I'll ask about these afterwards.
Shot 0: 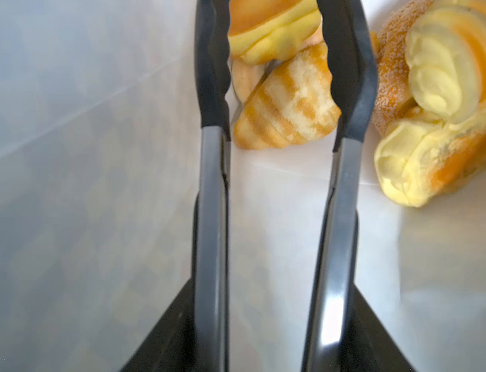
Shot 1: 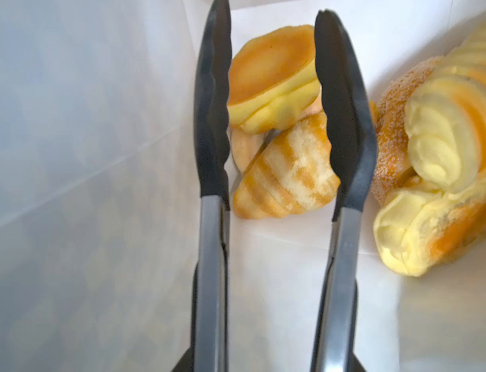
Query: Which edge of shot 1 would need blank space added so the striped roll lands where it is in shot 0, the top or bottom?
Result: Bottom
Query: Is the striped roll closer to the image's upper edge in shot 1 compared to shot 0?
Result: No
